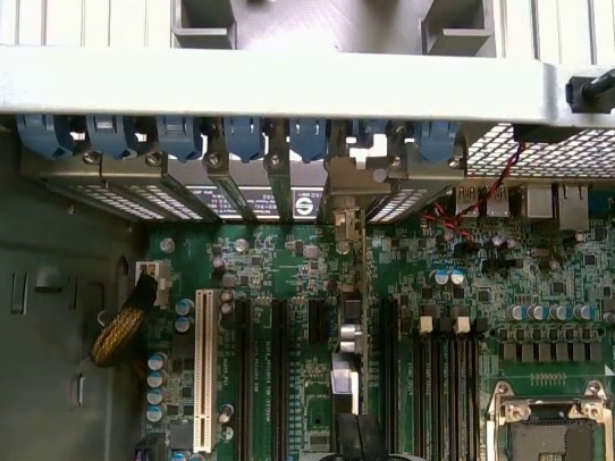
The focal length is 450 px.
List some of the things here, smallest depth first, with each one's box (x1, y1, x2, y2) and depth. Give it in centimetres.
1. blue plastic clip: [16, 115, 75, 159]; 13.3 cm
2. blue plastic clip: [86, 115, 138, 159]; 13.5 cm
3. blue plastic clip: [157, 116, 203, 162]; 13.6 cm
4. blue plastic clip: [224, 117, 264, 164]; 13.7 cm
5. blue plastic clip: [289, 118, 328, 164]; 13.8 cm
6. blue plastic clip: [415, 120, 458, 164]; 14.0 cm
7. white PCI slot: [193, 290, 219, 453]; 23.9 cm
8. cylindrical capacitor: [146, 404, 166, 424]; 24.0 cm
9. cylindrical capacitor: [146, 370, 168, 388]; 24.0 cm
10. cylindrical capacitor: [146, 352, 167, 371]; 24.2 cm
11. black memory slot: [270, 300, 290, 461]; 24.8 cm
12. cylindrical capacitor: [175, 299, 195, 316]; 24.8 cm
13. cylindrical capacitor: [526, 304, 545, 321]; 25.5 cm
14. cylindrical capacitor: [549, 304, 567, 321]; 25.6 cm
15. cylindrical capacitor: [573, 304, 592, 321]; 25.6 cm

